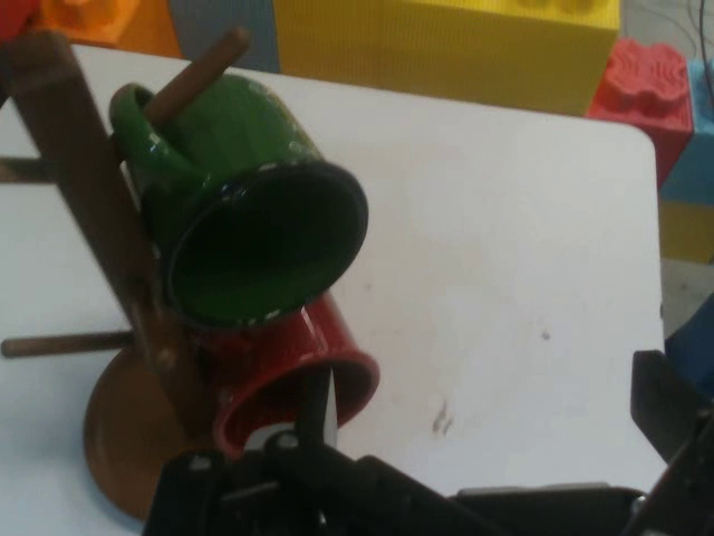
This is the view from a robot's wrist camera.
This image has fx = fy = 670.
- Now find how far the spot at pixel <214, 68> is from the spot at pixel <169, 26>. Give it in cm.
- Approx. 87.3 centimetres.
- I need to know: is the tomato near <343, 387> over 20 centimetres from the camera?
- Tomato not found.
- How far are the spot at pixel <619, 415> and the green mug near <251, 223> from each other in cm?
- Approx. 30.3 centimetres.
